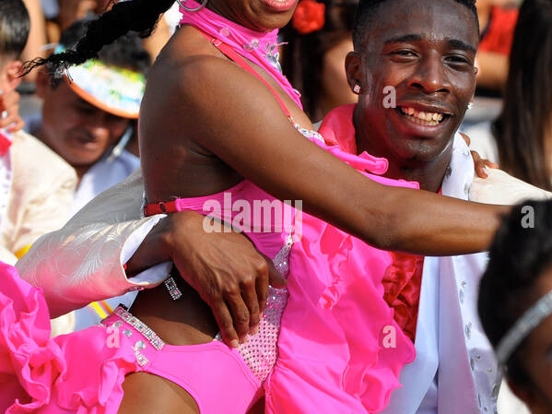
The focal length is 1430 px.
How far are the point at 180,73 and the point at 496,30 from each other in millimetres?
3423

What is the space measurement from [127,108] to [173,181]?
229 cm

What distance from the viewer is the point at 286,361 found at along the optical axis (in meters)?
2.72

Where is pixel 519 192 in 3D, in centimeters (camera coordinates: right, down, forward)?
(52, -3, 309)

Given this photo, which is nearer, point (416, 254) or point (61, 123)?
point (416, 254)

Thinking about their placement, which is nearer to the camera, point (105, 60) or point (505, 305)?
point (505, 305)

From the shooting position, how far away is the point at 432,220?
2.47 meters

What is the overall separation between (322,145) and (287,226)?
0.20m

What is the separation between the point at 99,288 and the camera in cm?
262

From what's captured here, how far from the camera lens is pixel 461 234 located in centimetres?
247

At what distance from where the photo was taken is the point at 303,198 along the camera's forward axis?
2.51 m

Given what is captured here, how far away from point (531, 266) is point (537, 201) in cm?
22

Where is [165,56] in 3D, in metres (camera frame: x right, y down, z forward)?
(-0.20, -0.28, 2.66)

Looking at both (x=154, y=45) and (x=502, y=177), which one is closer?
(x=502, y=177)

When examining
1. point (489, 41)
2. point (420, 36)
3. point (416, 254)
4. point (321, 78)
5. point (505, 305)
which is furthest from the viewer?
point (489, 41)

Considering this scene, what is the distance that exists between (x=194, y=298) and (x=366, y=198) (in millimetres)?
384

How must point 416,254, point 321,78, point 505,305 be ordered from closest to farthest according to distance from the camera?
point 505,305 → point 416,254 → point 321,78

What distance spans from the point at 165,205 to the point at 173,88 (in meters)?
0.23

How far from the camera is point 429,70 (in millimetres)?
3013

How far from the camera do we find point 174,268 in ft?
8.61

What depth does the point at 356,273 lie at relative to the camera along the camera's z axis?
9.27ft

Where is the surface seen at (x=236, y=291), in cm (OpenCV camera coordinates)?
(-7, 15, 255)

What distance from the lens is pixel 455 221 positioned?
97.3 inches
